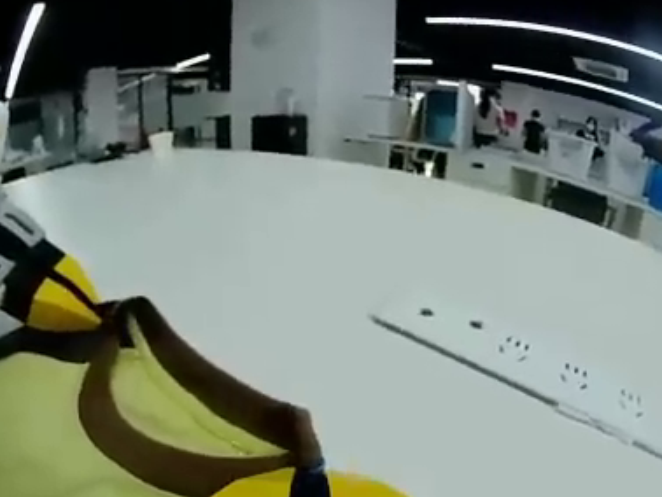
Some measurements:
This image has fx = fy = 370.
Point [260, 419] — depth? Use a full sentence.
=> Relative to the camera, point [260, 419] sits at a depth of 13.6 cm.
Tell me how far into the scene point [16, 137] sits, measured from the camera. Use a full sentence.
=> From the viewpoint of this photo, point [16, 137] is 431.7 cm away.
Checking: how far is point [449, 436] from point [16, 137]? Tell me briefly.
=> Point [449, 436] and point [16, 137] sit about 699.2 cm from each other.
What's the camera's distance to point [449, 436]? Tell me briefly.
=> The depth of point [449, 436] is 14.0 cm.
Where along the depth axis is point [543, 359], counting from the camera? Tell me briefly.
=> The distance between the lens and point [543, 359] is 19.4 cm.
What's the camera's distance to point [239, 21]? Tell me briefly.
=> The scene depth at point [239, 21] is 280.6 cm.
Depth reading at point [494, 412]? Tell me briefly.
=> Measured from the camera, point [494, 412] is 15.4 cm away.
